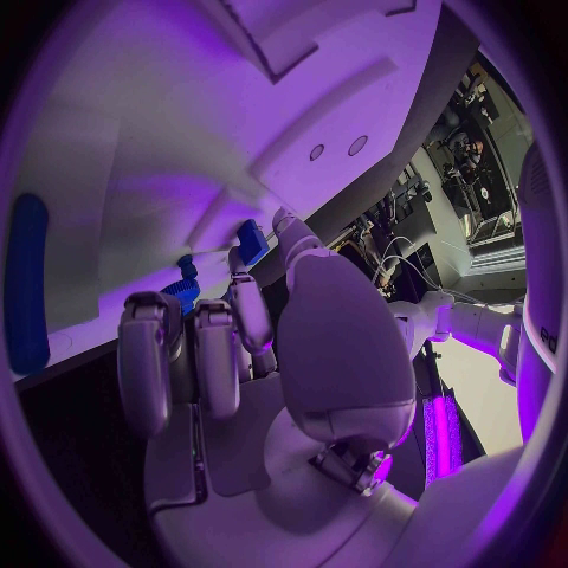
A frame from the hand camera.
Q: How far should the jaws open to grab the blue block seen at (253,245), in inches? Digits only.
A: 0.9
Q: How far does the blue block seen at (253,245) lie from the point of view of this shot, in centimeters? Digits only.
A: 12.1
